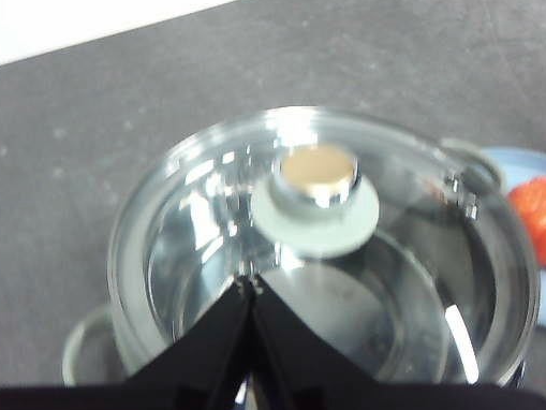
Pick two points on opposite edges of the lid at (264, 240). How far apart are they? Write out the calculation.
Real size ~ 24.7 cm
Edges: (113, 234), (530, 251)
Size in pixels = sqrt((530 - 113)**2 + (251 - 234)**2) = 417 px
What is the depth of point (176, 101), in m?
0.631
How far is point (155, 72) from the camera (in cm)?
68.1
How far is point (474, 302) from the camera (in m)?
0.305
